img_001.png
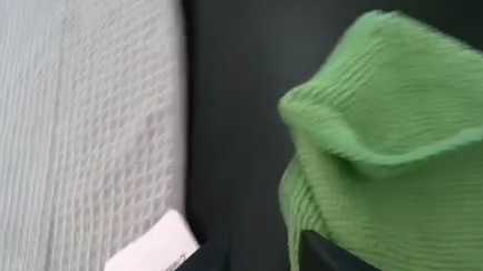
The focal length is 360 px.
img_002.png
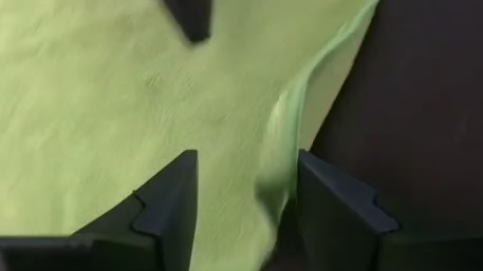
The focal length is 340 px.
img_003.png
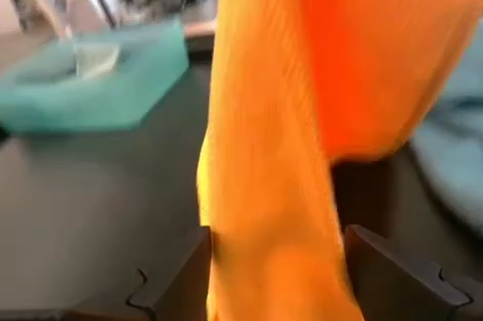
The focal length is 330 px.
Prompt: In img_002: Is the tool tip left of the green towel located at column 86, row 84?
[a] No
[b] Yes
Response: [a]

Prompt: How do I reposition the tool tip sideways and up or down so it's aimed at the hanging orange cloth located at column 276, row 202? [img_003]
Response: 0.2cm to the left, then 1.5cm up

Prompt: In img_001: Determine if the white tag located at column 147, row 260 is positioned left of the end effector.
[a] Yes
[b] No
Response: [a]

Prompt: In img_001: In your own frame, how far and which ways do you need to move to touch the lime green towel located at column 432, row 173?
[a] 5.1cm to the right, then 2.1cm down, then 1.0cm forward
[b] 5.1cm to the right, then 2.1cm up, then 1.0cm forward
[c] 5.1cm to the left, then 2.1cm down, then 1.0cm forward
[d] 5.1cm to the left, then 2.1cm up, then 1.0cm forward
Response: [b]

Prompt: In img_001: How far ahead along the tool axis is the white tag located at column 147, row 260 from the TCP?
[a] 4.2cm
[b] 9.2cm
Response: [a]

